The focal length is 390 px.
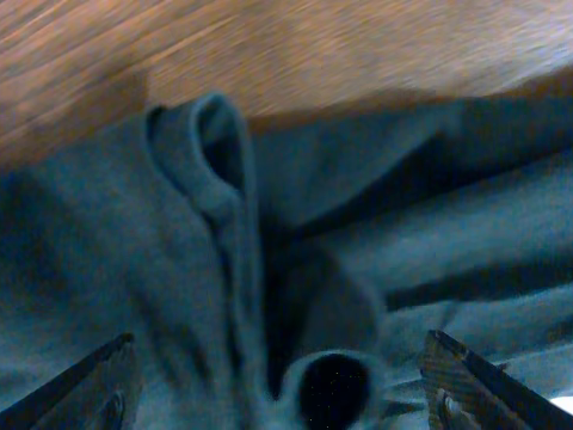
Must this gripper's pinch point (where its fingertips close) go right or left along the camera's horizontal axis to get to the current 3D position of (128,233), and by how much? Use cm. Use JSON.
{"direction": "left", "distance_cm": 5.1}

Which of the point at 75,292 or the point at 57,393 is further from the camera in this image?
the point at 75,292

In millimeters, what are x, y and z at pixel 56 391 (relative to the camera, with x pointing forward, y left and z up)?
(66, 40, -30)

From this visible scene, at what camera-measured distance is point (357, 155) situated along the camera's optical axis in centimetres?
12.9

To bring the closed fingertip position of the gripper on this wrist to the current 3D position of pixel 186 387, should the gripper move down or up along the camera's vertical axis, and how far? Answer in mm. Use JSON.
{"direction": "down", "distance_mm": 29}

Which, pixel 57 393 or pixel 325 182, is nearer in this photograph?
pixel 57 393

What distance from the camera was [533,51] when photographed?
13.5 centimetres

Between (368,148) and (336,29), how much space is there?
4.0cm

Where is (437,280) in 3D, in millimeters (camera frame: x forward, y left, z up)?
(132, -52, -22)

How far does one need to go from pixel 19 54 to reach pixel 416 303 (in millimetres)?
152

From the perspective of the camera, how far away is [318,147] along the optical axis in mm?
129

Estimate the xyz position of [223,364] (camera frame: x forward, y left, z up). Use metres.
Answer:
(0.136, 0.022, -0.053)

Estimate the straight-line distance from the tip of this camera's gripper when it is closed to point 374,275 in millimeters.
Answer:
50

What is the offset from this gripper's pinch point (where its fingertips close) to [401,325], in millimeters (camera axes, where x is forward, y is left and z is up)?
(41, -42, -5)

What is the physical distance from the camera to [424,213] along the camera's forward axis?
127 mm

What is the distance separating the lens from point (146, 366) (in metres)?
0.14

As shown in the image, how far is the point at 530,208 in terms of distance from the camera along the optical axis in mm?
124

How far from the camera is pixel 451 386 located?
0.08 m

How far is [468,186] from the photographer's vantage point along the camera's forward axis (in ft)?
0.42

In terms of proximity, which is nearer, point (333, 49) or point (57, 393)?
point (57, 393)

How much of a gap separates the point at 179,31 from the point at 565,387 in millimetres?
186

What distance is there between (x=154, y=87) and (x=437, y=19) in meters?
0.10

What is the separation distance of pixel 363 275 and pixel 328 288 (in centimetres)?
1.3

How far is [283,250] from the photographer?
5.38 inches

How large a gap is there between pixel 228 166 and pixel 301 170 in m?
0.02
